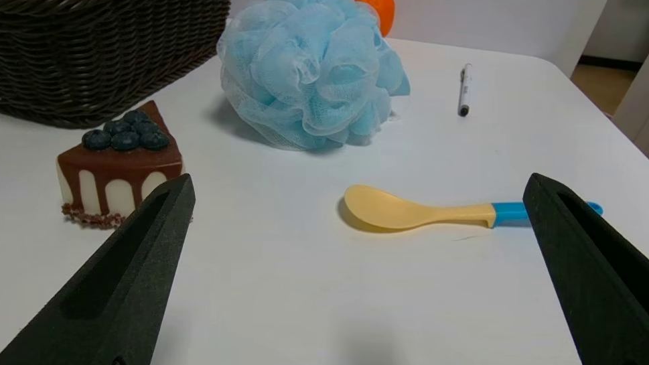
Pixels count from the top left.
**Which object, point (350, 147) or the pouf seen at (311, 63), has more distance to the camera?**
point (350, 147)

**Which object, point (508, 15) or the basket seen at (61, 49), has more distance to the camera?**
point (508, 15)

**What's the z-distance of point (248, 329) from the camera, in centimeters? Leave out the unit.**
21.3

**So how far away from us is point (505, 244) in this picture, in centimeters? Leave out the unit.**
28.9

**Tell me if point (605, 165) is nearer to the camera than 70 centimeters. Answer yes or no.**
Yes.

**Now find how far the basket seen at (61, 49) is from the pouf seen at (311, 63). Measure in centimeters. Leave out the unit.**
16.6

